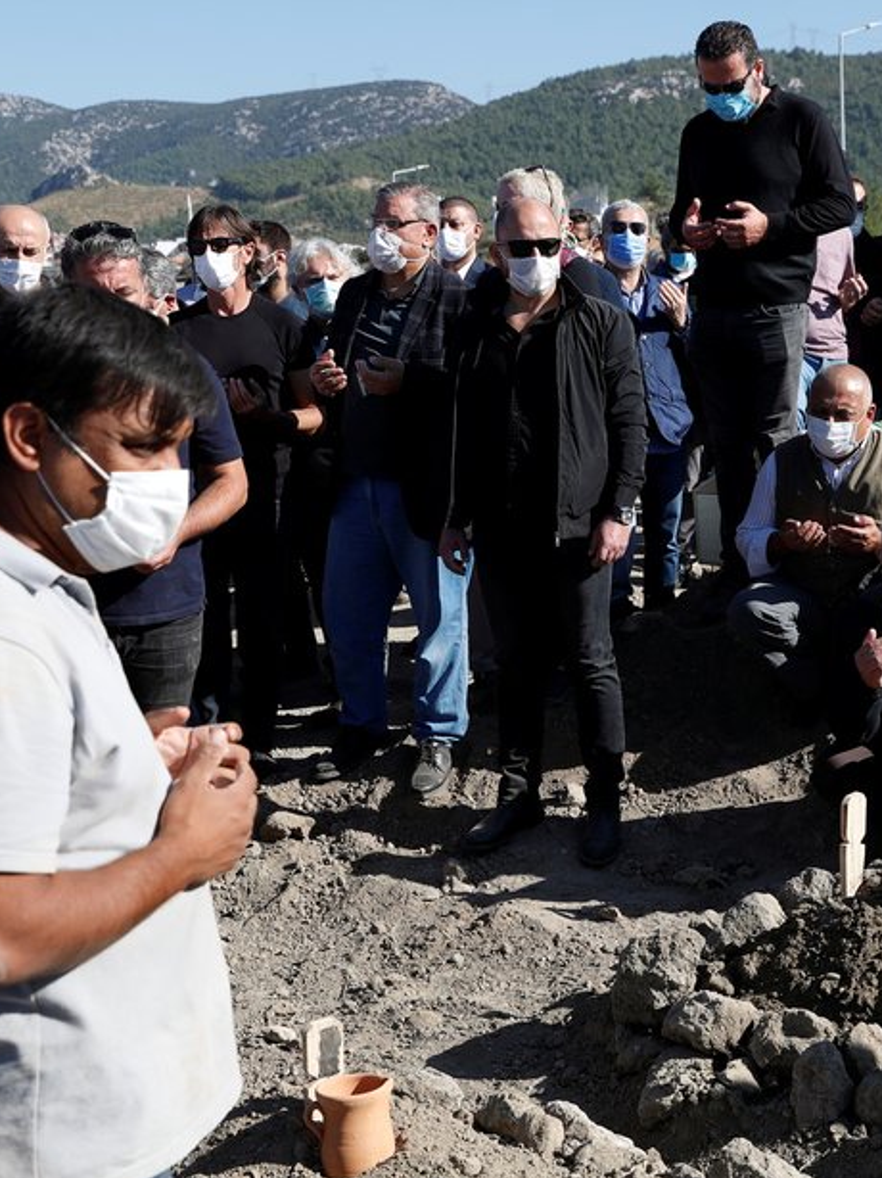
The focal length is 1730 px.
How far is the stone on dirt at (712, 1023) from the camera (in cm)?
493.8
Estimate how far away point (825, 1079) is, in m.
4.594
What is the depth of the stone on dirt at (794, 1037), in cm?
484.0
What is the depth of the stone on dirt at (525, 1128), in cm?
431.6
